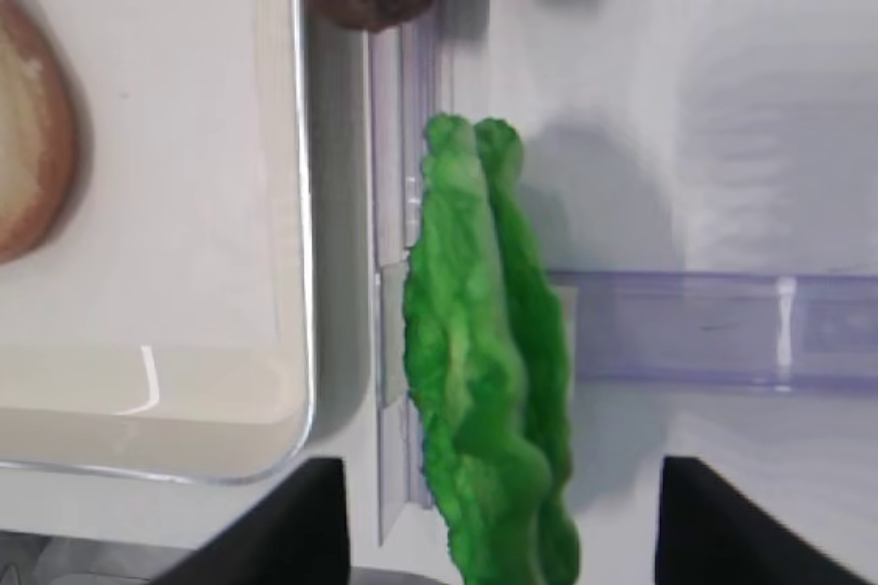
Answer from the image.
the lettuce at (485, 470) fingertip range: 1.4 cm
